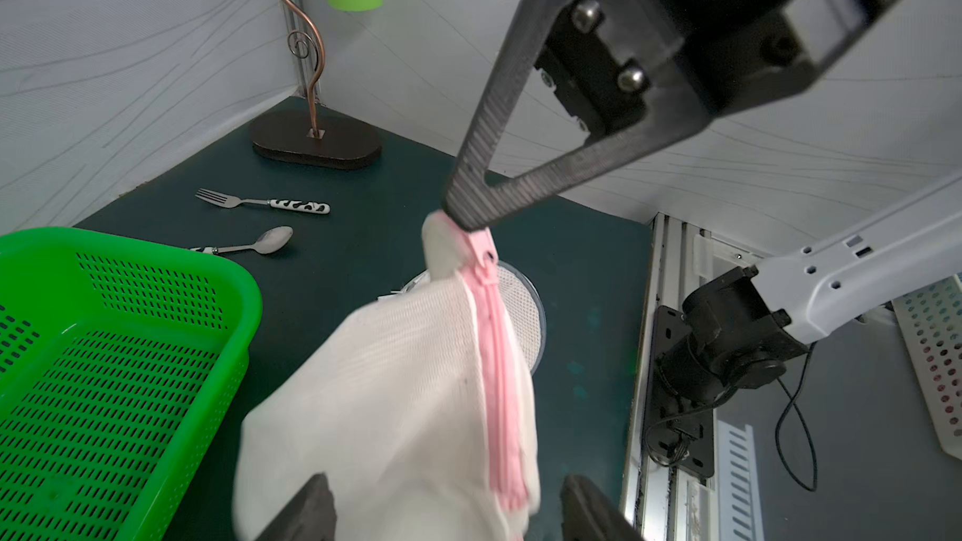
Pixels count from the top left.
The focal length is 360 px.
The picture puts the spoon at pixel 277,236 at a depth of 465 mm.
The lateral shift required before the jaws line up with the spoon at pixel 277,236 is 224 mm to the left.
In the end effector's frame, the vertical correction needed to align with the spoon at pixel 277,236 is 58 mm down.
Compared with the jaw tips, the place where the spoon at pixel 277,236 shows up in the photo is higher.
